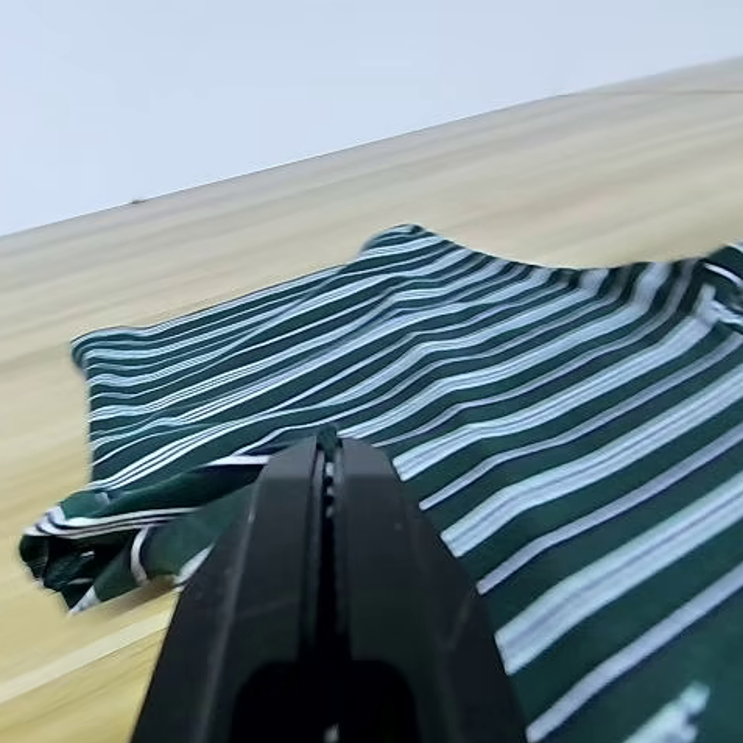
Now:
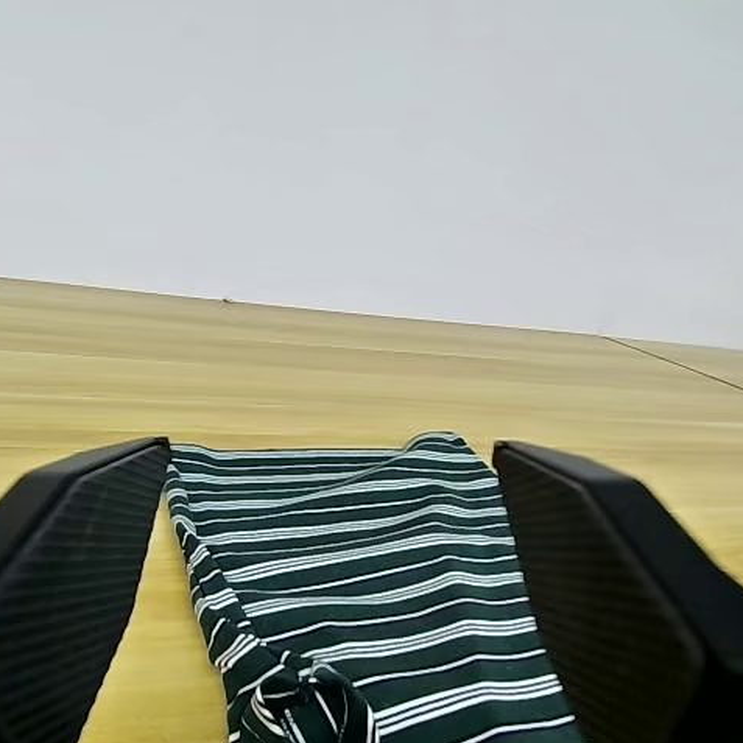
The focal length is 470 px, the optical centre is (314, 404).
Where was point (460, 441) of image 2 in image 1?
[416, 229]
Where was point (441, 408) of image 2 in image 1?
[391, 215]
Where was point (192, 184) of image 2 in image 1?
[36, 73]
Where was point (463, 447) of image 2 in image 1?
[421, 233]
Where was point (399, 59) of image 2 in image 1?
out of view
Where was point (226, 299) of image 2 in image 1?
[135, 201]
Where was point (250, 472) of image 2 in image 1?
[184, 337]
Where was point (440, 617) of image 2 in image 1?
[414, 389]
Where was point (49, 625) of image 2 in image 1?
on the gripper
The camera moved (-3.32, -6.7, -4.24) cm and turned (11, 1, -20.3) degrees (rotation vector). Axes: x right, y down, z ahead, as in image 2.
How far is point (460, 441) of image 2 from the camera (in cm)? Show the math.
In image 1: (416, 229)
Lens distortion: small
Without the rotation = (416, 229) rotated by (-11, -1, 20.3) degrees = (440, 367)
Disparity in y = 367 - 441 = -74 px
Pixels from centre = 367 - 404 = -37 px
Depth = (focal length · move down - pixels from centre · move ahead) / disparity = (470 · (-6.7) - (-37) · (-4.24)) / (-74) = (-3149 - 156.88) / (-74) = -3305.88 / (-74) = 44.7 cm
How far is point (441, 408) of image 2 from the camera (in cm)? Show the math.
In image 1: (391, 215)
Lens distortion: small
Without the rotation = (391, 215) rotated by (-11, -1, 20.3) degrees = (421, 346)
Disparity in y = 346 - 408 = -62 px
Pixels from centre = 346 - 404 = -58 px
Depth = (focal length · move down - pixels from centre · move ahead) / disparity = (470 · (-6.7) - (-58) · (-4.24)) / (-62) = (-3149 - 245.92) / (-62) = -3394.92 / (-62) = 54.8 cm
